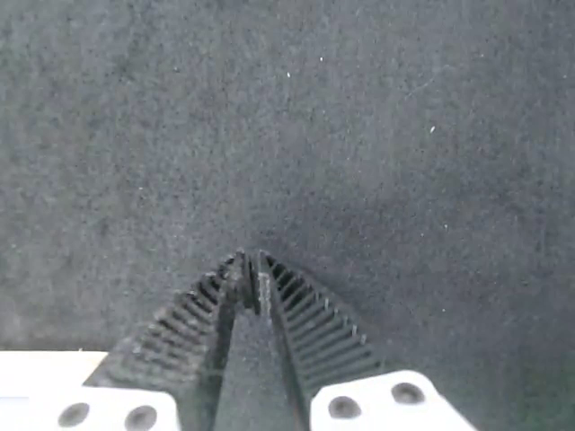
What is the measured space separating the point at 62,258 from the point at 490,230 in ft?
0.45

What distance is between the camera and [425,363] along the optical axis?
0.450ft

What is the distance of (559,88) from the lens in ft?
0.43

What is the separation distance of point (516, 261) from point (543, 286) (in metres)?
0.01

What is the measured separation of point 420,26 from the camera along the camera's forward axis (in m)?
0.13

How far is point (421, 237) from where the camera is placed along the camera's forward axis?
0.13 m

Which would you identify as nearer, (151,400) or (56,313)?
(151,400)

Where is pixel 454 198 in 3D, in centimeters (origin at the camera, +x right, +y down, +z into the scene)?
(5.5, -0.3, 13.2)

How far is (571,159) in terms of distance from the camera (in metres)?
0.13

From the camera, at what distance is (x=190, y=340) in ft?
0.30

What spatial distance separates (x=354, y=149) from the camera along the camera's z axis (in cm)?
13.0

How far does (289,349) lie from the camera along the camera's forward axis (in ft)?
0.29

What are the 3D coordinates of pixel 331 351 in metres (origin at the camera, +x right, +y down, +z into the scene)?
(0.011, 0.031, 0.088)

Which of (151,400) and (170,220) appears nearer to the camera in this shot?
(151,400)

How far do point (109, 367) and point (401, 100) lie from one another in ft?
0.36

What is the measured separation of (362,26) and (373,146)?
3.7 centimetres

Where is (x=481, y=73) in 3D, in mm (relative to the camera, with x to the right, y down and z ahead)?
(62, -43, 129)

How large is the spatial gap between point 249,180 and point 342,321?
2.18 inches

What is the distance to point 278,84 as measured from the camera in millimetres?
128
